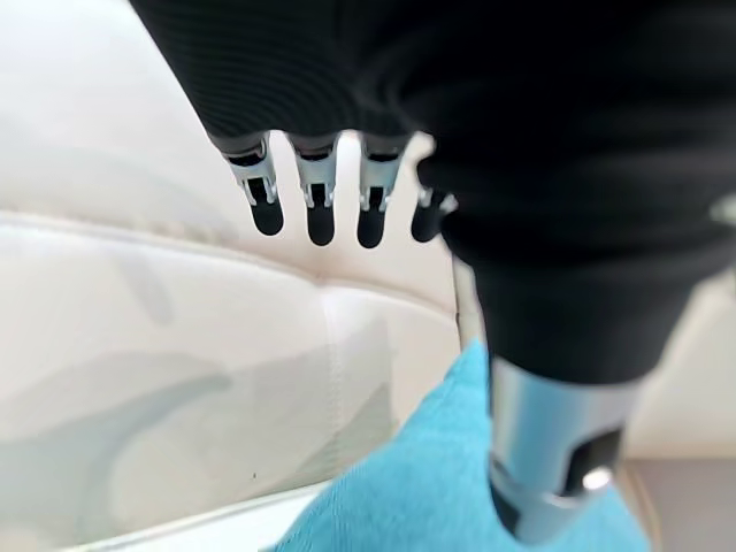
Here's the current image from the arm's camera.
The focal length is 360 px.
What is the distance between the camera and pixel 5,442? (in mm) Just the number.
150
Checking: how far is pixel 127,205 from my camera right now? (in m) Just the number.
0.203
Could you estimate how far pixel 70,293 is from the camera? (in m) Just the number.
0.178
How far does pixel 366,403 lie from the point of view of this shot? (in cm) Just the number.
30.5
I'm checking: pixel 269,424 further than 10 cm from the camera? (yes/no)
Yes.
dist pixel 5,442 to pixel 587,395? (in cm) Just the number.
21.7
